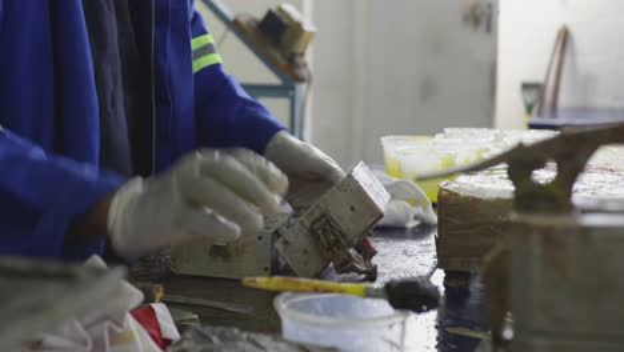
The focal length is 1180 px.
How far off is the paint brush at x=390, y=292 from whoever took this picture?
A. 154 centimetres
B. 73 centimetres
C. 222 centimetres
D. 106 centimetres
D.
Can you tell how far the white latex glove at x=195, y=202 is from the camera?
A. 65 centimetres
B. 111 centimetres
B.
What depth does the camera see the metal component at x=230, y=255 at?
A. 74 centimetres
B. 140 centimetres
B.
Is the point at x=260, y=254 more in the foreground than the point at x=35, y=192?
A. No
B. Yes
A.
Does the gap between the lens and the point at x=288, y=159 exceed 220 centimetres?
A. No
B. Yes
A.
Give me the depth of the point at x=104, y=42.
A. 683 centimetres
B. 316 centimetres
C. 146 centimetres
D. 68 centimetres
C.
